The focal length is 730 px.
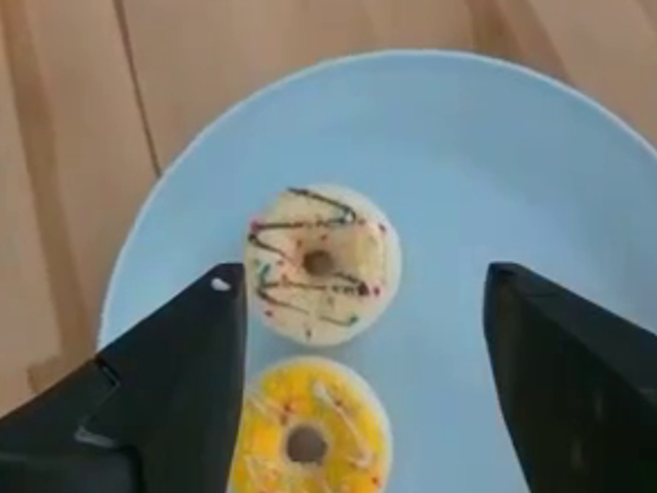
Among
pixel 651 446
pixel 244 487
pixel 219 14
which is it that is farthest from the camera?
pixel 219 14

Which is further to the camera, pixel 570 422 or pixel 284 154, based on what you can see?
pixel 284 154

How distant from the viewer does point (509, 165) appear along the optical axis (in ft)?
0.77

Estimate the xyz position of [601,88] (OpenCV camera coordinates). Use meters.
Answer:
(0.091, -0.052, 0.241)

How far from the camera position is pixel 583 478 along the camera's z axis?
81 mm

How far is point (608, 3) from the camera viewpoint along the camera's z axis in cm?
24.6

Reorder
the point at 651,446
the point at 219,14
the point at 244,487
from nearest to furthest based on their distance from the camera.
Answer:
the point at 651,446 < the point at 244,487 < the point at 219,14

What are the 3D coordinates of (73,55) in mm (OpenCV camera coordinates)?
(-93, -69, 259)

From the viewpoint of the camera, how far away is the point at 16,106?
0.842 ft

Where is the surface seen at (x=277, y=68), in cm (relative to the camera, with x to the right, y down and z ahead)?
(-1.8, -6.2, 25.1)

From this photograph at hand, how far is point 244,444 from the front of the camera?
8.32 inches

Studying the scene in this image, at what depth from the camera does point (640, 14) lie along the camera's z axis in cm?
24.4

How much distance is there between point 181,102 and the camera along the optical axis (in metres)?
0.25

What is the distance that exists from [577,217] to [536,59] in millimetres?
56

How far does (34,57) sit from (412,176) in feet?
0.47

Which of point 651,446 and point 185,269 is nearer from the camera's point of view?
point 651,446

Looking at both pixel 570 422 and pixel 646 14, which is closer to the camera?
pixel 570 422

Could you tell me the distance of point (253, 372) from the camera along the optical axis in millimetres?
228

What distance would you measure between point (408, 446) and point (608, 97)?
0.13 m

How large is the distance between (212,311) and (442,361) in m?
0.15

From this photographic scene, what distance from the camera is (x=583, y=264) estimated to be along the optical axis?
0.23 metres

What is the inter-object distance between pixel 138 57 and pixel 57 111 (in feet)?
0.11

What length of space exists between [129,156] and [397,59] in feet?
0.32
